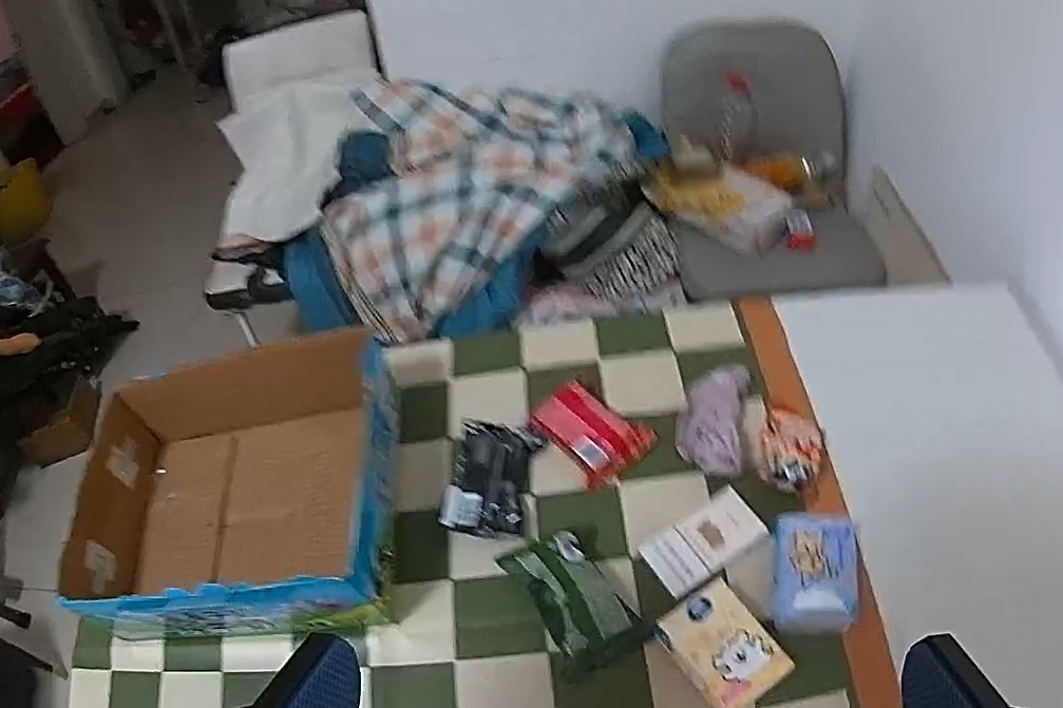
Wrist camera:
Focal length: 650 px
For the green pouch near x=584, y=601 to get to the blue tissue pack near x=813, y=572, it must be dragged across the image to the right.
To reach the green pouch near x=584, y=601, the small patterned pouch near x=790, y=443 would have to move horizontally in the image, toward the left.
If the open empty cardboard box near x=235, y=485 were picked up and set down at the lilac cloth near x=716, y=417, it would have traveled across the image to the right.
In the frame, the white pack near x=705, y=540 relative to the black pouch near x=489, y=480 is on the right.
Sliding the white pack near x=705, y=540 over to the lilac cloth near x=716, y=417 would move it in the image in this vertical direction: up.
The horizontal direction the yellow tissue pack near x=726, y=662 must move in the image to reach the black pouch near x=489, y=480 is left.
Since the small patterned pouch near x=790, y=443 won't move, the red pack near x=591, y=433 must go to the right in the image to meet it.
